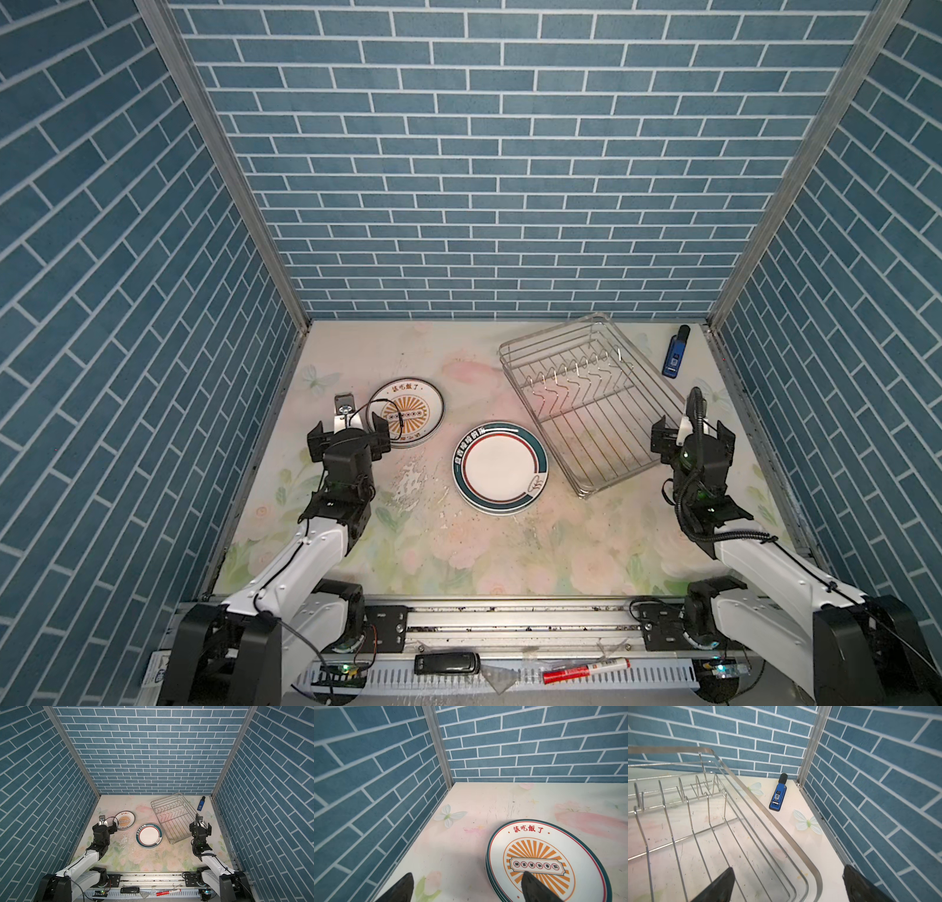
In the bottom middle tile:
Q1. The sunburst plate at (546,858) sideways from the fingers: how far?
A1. Right: 15.5 cm

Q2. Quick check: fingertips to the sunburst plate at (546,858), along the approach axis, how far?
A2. Around 8.7 cm

